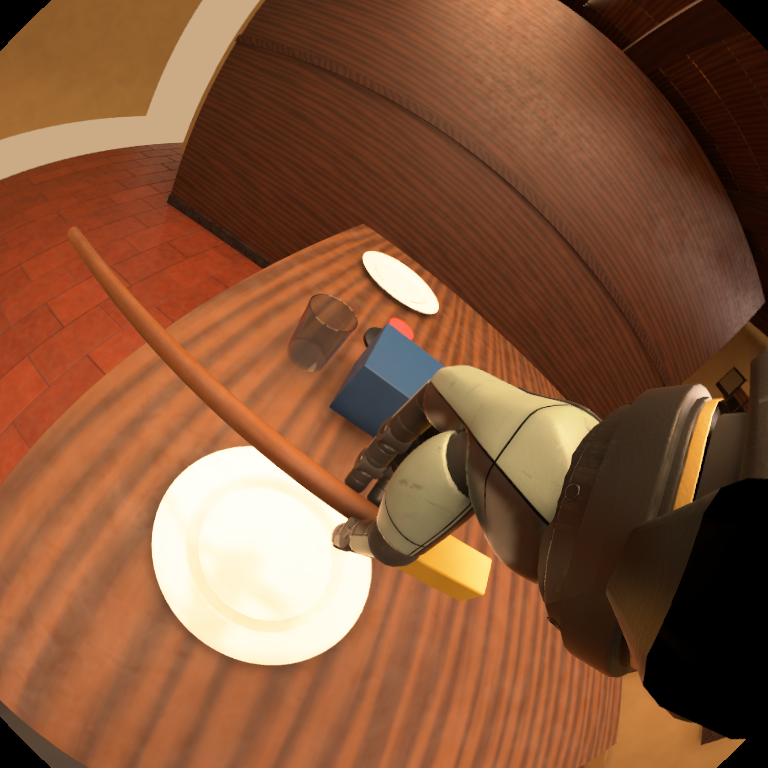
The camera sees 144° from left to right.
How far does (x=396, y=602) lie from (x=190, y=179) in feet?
8.959

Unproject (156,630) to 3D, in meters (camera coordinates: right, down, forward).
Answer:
(-0.219, 0.237, 0.166)

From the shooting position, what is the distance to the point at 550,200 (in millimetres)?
1315

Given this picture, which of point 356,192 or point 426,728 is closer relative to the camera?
point 426,728

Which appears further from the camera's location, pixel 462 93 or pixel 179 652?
pixel 462 93

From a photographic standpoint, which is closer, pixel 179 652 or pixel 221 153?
pixel 179 652

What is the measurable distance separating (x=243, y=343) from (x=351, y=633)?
0.440m

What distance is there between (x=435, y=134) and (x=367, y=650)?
1974mm

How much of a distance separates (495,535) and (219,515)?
0.319 m

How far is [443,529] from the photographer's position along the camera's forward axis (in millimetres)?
89

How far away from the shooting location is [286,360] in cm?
48.4

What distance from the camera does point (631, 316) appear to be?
1.510 m

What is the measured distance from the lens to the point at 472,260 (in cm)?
165.8

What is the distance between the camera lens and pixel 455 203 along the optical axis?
1483mm

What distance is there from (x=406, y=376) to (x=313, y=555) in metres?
0.280

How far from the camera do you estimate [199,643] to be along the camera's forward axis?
0.184 meters

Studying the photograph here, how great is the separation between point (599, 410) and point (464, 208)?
180.2cm

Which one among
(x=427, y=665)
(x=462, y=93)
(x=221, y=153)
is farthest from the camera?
(x=221, y=153)

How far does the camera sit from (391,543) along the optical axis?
97mm

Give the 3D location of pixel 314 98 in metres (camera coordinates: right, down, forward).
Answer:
(-0.413, -1.698, 1.224)

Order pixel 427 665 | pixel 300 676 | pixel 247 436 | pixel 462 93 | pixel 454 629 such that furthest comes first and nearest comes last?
pixel 462 93, pixel 454 629, pixel 427 665, pixel 300 676, pixel 247 436

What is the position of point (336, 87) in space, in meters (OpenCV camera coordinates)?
(-0.275, -1.719, 1.165)

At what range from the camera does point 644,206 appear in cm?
111.3
